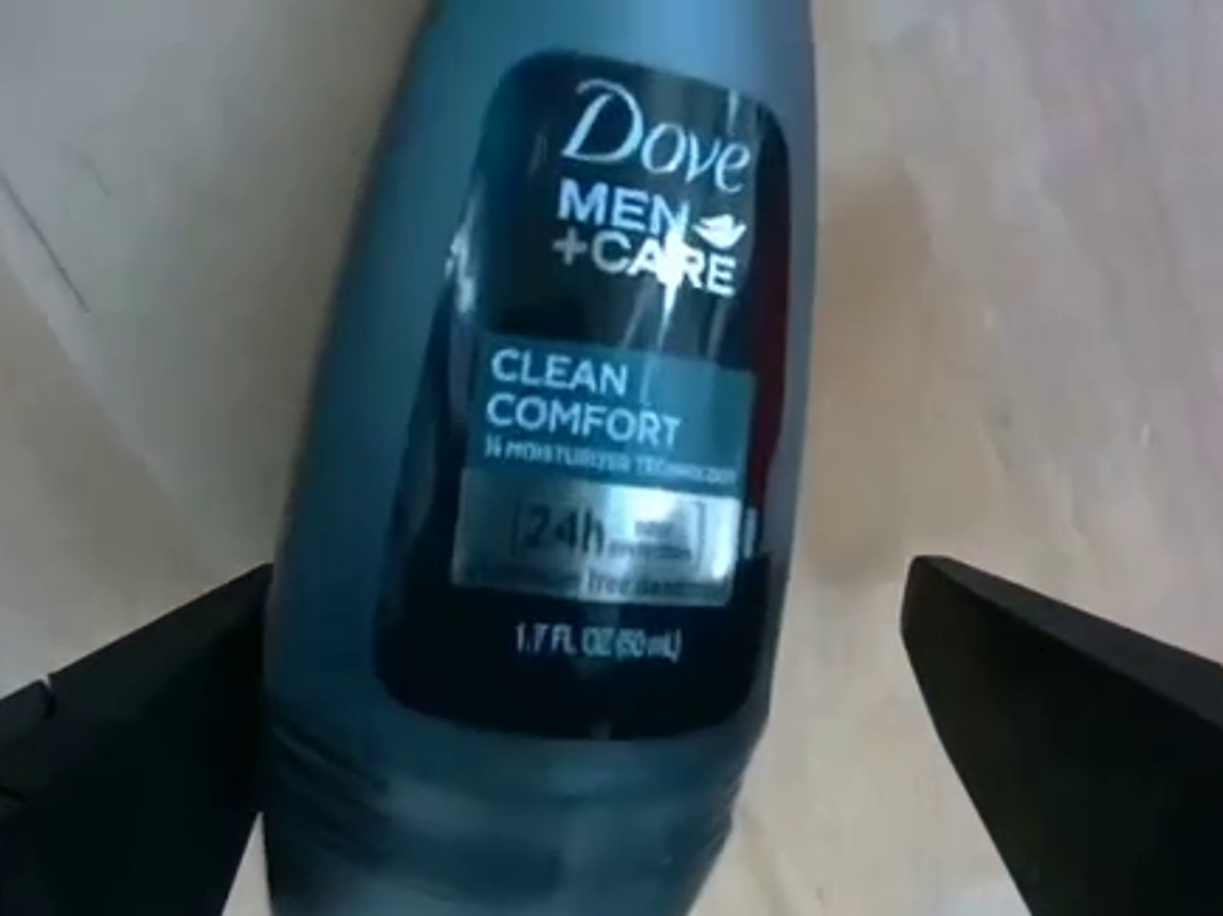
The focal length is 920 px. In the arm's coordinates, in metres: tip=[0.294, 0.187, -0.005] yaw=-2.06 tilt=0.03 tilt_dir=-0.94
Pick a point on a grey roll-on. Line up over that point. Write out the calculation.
Grey roll-on: pixel (539, 539)
Where the gripper would land: (626, 612)
Gap right in the image ≈ -0.011 m
Gap up in the image ≈ 0.025 m
Image right, in the arm's axes = (cos(yaw), sin(yaw)) = (cos(-2.06), sin(-2.06)) = (-0.470, -0.883)
Image up, in the arm's axes = (-sin(yaw), cos(yaw)) = (0.883, -0.470)
Move = gap right × image right + gap up × image up = -0.011 × (-0.470, -0.883) + 0.025 × (0.883, -0.470) = (0.027, -0.002) m
Target = tip + move = (0.294, 0.187) + (0.027, -0.002) = (0.321, 0.185) m
Length of the move = √(0.027² + (-0.002)²) = 0.027 m
Already lined up (within 0.02 m)? 0.027 ≥ 0.02, so no
